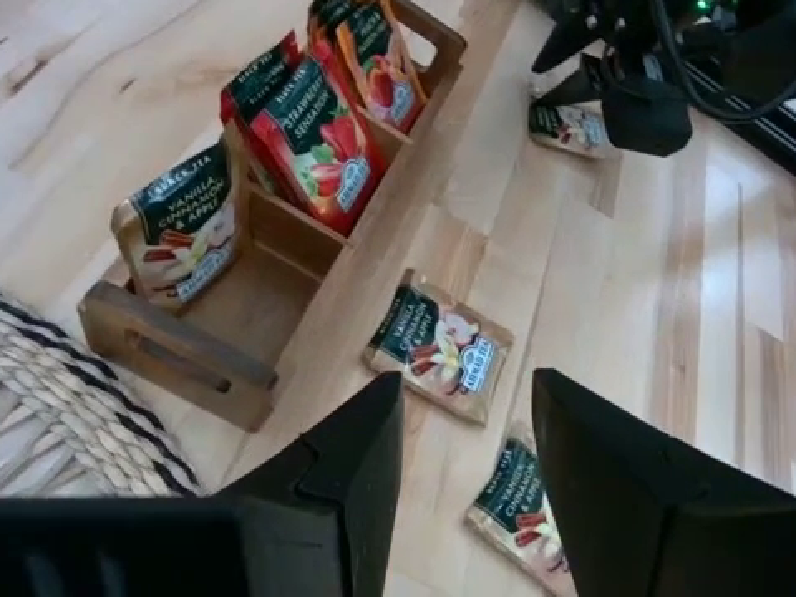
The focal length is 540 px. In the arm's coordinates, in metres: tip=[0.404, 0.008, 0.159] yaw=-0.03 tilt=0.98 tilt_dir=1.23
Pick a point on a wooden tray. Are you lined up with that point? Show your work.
Wooden tray: pixel (204, 350)
Going straight down, the gripper lands at: (293, 525)
Gap right in the picture ≈ -0.051 m
Gap up in the picture ≈ 0.041 m
Picture right, in the arm's axes = (cos(yaw), sin(yaw)) = (cos(-0.03), sin(-0.03)) = (1.000, -0.030)
Picture up, in the arm's axes = (-sin(yaw), cos(yaw)) = (0.030, 1.000)
Move = gap right * picture right + gap up * picture up = -0.051 * (1.000, -0.030) + 0.041 * (0.030, 1.000) = (-0.050, 0.043) m
Target = tip + move = (0.404, 0.008) + (-0.050, 0.043) = (0.354, 0.051) m
Distance to move = sqrt((-0.050)^2 + 0.043^2) = 0.066 m
Lined up (within 0.02 m)? 0.066 >= 0.02, so no
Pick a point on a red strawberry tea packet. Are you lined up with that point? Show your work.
Red strawberry tea packet: pixel (310, 126)
Going straight down, the gripper lands at: (293, 525)
Gap right in the picture ≈ -0.030 m (measured in the arm's xy plane; from this camera angle, the point appears right of the landing spot)
Gap up in the picture ≈ 0.154 m
Picture right, in the arm's axes = (cos(yaw), sin(yaw)) = (cos(-0.03), sin(-0.03)) = (1.000, -0.030)
Picture up, in the arm's axes = (-sin(yaw), cos(yaw)) = (0.030, 1.000)
Move = gap right * picture right + gap up * picture up = -0.030 * (1.000, -0.030) + 0.154 * (0.030, 1.000) = (-0.025, 0.155) m
Target = tip + move = (0.404, 0.008) + (-0.025, 0.155) = (0.379, 0.163) m
Distance to move = sqrt((-0.025)^2 + 0.155^2) = 0.157 m
Lined up (within 0.02 m)? 0.157 >= 0.02, so no
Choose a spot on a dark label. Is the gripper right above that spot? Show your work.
Dark label: pixel (178, 201)
Going straight down, the gripper lands at: (293, 525)
Gap right in the picture ≈ -0.072 m
Gap up in the picture ≈ 0.089 m
Picture right, in the arm's axes = (cos(yaw), sin(yaw)) = (cos(-0.03), sin(-0.03)) = (1.000, -0.030)
Picture up, in the arm's axes = (-sin(yaw), cos(yaw)) = (0.030, 1.000)
Move = gap right * picture right + gap up * picture up = -0.072 * (1.000, -0.030) + 0.089 * (0.030, 1.000) = (-0.069, 0.091) m
Target = tip + move = (0.404, 0.008) + (-0.069, 0.091) = (0.335, 0.099) m
Distance to move = sqrt((-0.069)^2 + 0.091^2) = 0.114 m
Lined up (within 0.02 m)? 0.114 >= 0.02, so no
